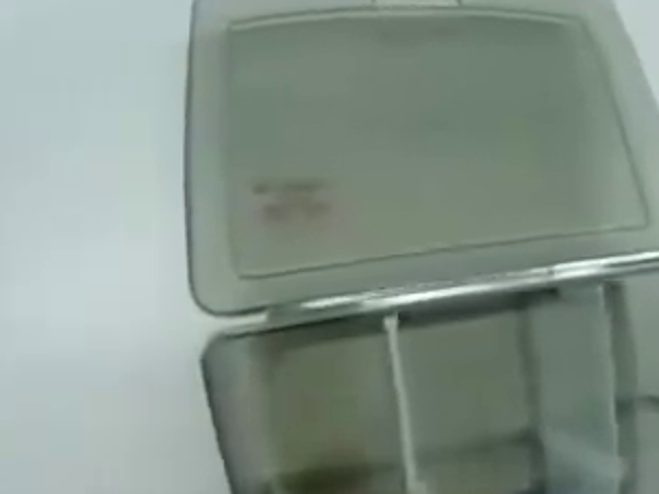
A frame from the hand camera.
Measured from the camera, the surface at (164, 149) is 16.8 cm away.
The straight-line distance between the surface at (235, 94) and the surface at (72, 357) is 11.5 cm.
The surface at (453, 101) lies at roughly 15.5 cm from the camera.
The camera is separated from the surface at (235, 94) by 14.6 cm.
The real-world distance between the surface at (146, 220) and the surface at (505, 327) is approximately 14.0 cm.
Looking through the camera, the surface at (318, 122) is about 14.8 cm away.
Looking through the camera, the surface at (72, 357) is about 15.8 cm away.
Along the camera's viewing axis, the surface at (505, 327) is 16.0 cm out.
